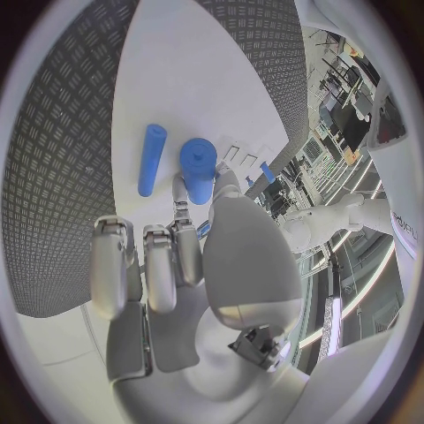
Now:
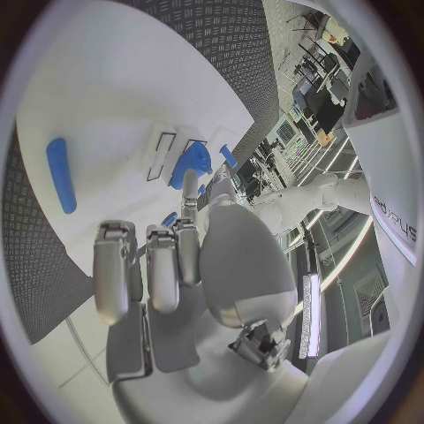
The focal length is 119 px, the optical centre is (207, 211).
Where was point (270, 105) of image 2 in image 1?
[303, 125]
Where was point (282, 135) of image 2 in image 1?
[308, 153]
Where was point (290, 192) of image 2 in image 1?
[319, 210]
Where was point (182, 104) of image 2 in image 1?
[245, 123]
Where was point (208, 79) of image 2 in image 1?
[264, 105]
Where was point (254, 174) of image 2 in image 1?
[280, 192]
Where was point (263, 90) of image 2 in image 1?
[299, 113]
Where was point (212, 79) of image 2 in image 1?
[267, 105]
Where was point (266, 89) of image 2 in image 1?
[301, 112]
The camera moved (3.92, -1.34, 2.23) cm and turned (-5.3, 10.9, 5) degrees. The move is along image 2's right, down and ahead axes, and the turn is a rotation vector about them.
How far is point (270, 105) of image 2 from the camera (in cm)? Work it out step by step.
In image 1: (303, 125)
Lens distortion: too large to triangulate
Depth ≈ 26.5 cm
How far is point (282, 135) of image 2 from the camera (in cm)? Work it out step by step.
In image 1: (308, 153)
Lens distortion: too large to triangulate
Depth ≈ 216.1 cm
